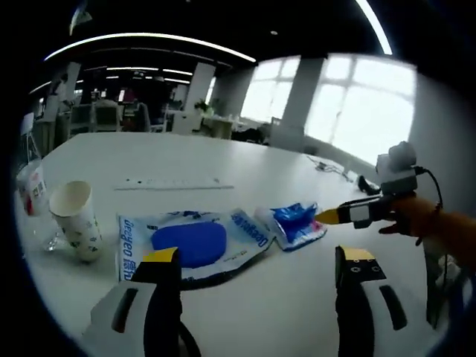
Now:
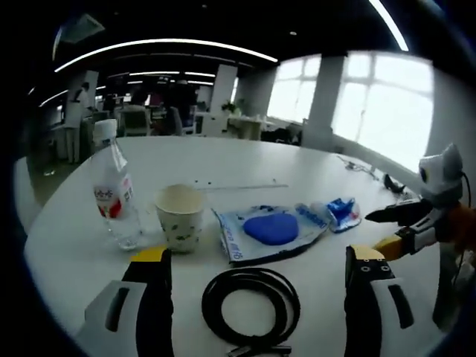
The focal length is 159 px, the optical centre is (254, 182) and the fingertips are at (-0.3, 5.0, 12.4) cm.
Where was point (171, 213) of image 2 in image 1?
[55, 212]
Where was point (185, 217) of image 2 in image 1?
[67, 220]
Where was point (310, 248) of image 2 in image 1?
[238, 274]
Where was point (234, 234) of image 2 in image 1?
[136, 248]
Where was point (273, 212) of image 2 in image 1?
[198, 220]
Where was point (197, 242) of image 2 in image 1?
[96, 251]
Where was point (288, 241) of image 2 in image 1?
[207, 263]
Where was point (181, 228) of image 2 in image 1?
[68, 233]
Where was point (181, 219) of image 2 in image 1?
[66, 222]
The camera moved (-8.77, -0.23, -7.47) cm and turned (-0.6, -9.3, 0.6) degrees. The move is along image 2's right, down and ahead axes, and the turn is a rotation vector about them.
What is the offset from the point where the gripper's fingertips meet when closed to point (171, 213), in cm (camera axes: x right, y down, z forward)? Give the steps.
Same point in image 1: (55, 212)
Lens distortion: too large to triangulate
Depth ≈ 15.3 cm
Right of the camera ≈ -9.0 cm
Down from the camera ≈ 3.3 cm
From the fingertips = (right, down, depth) − fingertips = (-9.0, 3.3, 15.3) − (-0.3, 5.0, 12.4) = (-8.7, -1.7, 2.9) cm
Between the fingers? no
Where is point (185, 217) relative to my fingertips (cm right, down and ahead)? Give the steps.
Same point in image 1: (67, 220)
Lens distortion: too large to triangulate
Depth ≈ 16.1 cm
Right of the camera ≈ -7.6 cm
Down from the camera ≈ 3.9 cm
From the fingertips = (right, down, depth) − fingertips = (-7.6, 3.9, 16.1) − (-0.3, 5.0, 12.4) = (-7.3, -1.1, 3.7) cm
Between the fingers? no
